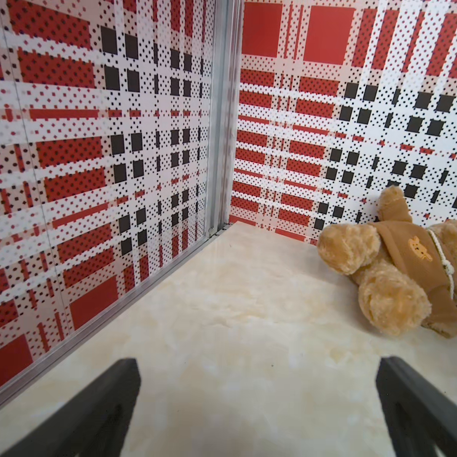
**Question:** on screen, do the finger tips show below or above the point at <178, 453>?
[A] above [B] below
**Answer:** [A] above

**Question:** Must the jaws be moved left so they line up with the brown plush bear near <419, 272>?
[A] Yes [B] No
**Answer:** [B] No

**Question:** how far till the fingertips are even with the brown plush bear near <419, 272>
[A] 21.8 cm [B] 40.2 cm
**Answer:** [A] 21.8 cm

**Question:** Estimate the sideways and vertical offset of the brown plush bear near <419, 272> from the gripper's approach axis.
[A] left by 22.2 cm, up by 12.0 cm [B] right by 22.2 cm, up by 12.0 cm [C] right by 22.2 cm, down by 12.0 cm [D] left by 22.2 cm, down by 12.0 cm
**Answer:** [C] right by 22.2 cm, down by 12.0 cm

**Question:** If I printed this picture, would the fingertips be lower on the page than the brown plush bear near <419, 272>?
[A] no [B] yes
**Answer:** [B] yes

